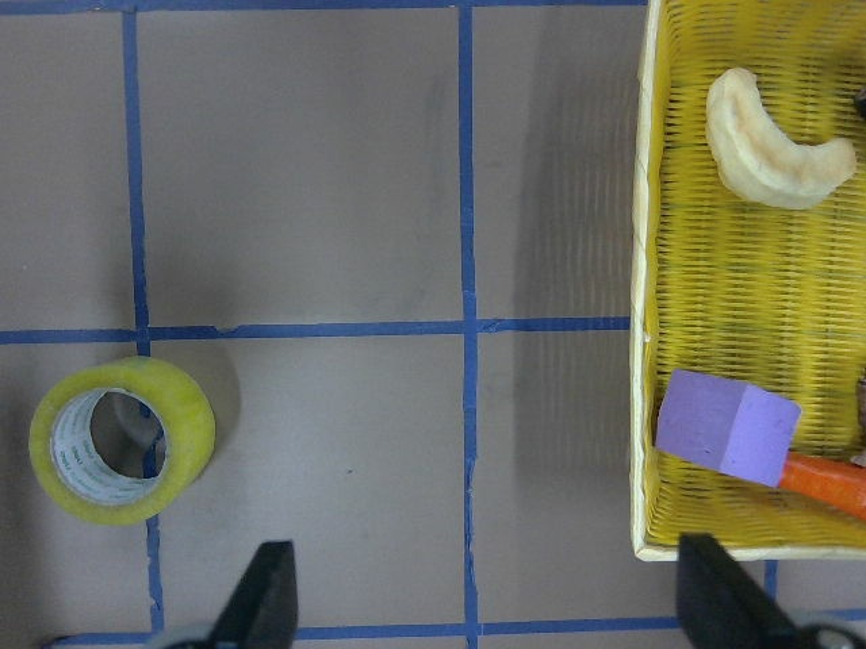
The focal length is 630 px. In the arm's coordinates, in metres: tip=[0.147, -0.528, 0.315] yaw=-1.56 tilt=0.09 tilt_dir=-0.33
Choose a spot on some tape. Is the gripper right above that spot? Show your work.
Tape: pixel (73, 473)
Where the gripper would land: (443, 396)
Gap right in the picture ≈ -0.263 m
Gap up in the picture ≈ -0.045 m
Picture right, in the arm's axes = (cos(yaw), sin(yaw)) = (cos(-1.56), sin(-1.56)) = (0.011, -1.000)
Picture up, in the arm's axes = (-sin(yaw), cos(yaw)) = (1.000, 0.011)
Move = gap right · picture right + gap up · picture up = -0.263 · (0.011, -1.000) + (-0.045) · (1.000, 0.011) = (-0.048, 0.263) m
Goal = tip + move = (0.147, -0.528) + (-0.048, 0.263) = (0.099, -0.265) m
Distance to move = √((-0.048)² + 0.263²) = 0.267 m
Lined up (within 0.02 m)? 0.267 ≥ 0.02, so no
